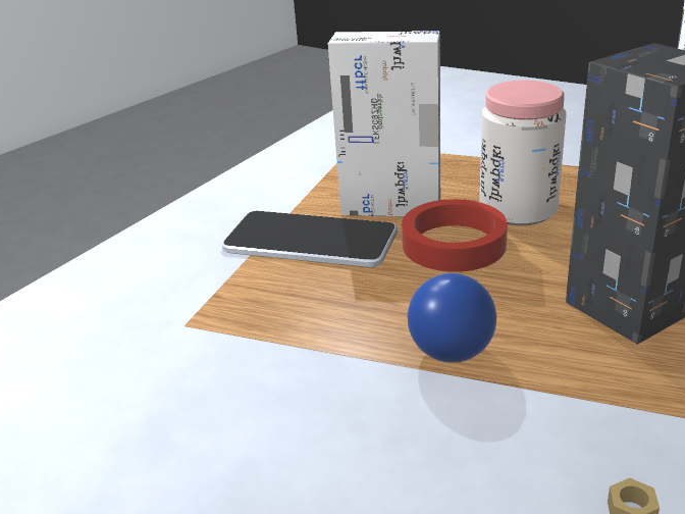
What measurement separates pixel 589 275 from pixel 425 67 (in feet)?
0.81

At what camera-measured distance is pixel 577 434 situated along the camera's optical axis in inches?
19.92

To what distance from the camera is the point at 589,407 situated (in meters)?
0.53

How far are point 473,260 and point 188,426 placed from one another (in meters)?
0.29

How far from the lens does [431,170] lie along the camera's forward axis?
2.484 ft

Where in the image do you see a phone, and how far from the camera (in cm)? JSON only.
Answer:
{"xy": [312, 239], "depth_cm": 74.4}

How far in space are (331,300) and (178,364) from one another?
14.1cm

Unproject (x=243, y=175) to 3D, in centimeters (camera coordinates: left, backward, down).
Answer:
(11.6, -90.4, -9.4)

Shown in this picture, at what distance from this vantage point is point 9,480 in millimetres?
510

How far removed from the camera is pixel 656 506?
43.4 centimetres

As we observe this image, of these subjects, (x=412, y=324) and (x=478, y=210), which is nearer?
(x=412, y=324)

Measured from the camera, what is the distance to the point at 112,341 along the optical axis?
63.6cm

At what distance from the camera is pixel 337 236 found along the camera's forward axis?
0.75 m

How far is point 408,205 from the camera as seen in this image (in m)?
0.78

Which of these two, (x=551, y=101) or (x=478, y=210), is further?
(x=478, y=210)

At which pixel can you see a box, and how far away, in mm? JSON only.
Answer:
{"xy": [386, 119], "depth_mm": 738}

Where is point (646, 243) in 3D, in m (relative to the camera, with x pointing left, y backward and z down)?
(-0.218, -0.542, -0.010)

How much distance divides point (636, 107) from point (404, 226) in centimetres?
26.2

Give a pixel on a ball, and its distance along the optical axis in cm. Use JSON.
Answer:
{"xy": [452, 317], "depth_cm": 54.0}

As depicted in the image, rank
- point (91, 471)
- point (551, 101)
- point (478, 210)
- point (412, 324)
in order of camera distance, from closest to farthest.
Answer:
point (91, 471)
point (412, 324)
point (551, 101)
point (478, 210)
